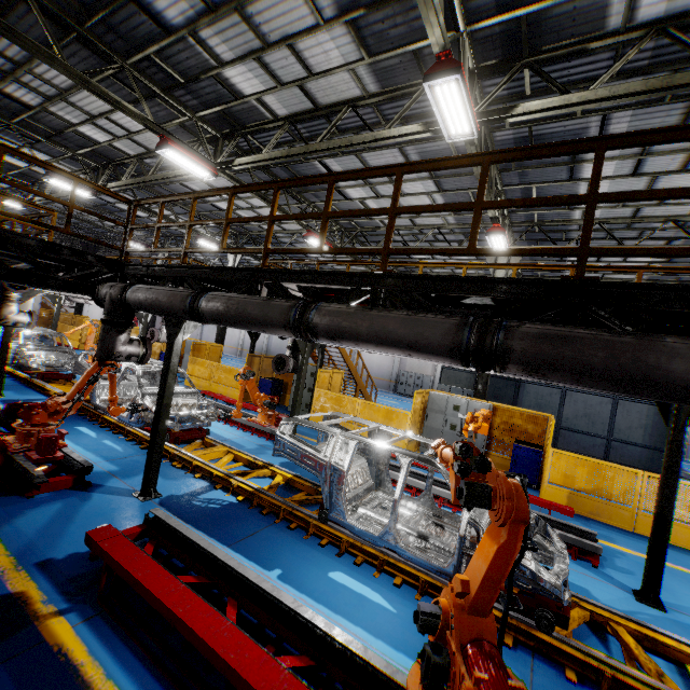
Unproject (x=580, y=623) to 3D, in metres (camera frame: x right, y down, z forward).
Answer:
(3.19, 3.77, 4.67)

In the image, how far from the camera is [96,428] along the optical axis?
9156 millimetres

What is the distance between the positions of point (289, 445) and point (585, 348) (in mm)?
4718

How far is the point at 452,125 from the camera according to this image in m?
6.47

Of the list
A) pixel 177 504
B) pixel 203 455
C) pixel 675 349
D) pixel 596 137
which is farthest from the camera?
pixel 203 455

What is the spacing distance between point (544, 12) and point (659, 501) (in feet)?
26.9

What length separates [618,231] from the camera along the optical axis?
41.6 feet

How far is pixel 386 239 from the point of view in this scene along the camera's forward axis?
165 inches

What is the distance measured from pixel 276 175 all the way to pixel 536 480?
1358 centimetres

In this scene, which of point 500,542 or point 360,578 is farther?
point 360,578

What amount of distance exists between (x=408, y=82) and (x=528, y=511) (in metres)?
8.57

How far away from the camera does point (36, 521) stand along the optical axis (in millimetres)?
4973

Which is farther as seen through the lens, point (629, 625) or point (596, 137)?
point (629, 625)

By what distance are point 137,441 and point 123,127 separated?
402 inches

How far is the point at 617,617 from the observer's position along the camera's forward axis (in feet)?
15.5

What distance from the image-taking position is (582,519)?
28.6 feet

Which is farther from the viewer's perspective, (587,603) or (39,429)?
(39,429)

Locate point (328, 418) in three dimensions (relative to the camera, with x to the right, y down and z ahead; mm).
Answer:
(-372, 1644, 7680)

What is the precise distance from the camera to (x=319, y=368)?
1402cm

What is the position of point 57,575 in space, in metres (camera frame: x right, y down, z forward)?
(-3.39, 2.72, 4.07)

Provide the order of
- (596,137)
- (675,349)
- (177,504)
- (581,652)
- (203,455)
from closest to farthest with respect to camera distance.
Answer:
(675,349) → (596,137) → (581,652) → (177,504) → (203,455)

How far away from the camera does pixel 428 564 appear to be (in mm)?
4645

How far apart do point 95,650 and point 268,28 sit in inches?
387
